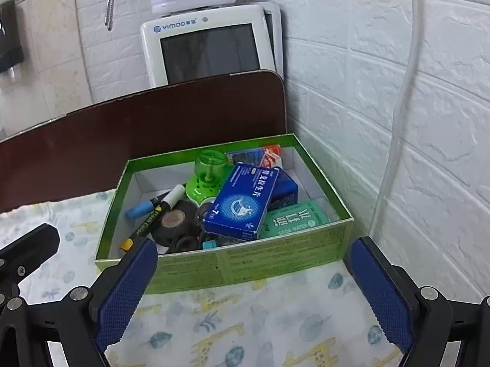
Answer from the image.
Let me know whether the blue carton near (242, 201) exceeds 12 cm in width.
no
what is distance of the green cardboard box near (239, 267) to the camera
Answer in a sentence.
That's 25.6 cm.
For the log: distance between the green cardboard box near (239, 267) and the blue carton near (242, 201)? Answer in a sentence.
That's roughly 7.0 cm.
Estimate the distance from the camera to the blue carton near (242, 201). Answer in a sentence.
The depth is 27.8 cm.
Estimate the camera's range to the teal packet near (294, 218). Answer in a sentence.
It's 27.8 cm away.
